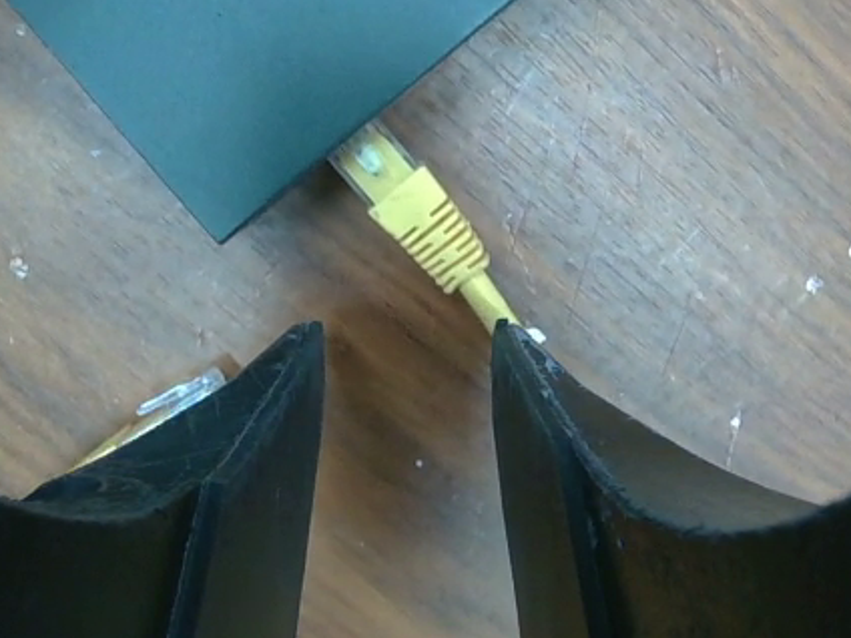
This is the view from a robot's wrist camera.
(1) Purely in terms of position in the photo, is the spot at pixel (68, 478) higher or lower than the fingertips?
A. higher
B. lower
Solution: B
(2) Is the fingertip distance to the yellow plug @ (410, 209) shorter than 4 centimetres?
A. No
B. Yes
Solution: B
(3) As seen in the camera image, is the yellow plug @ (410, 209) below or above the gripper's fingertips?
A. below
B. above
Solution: B
